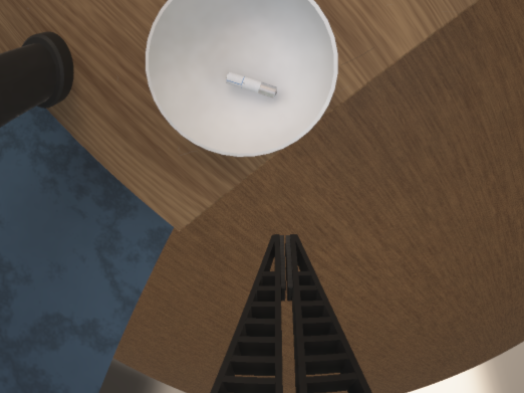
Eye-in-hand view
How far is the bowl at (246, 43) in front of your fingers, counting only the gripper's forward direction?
16.2 cm
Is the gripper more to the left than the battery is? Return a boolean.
False
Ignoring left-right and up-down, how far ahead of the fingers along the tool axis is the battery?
15.1 cm
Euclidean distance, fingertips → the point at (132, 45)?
23.6 cm
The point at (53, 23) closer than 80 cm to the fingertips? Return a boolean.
True
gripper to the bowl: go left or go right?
Left
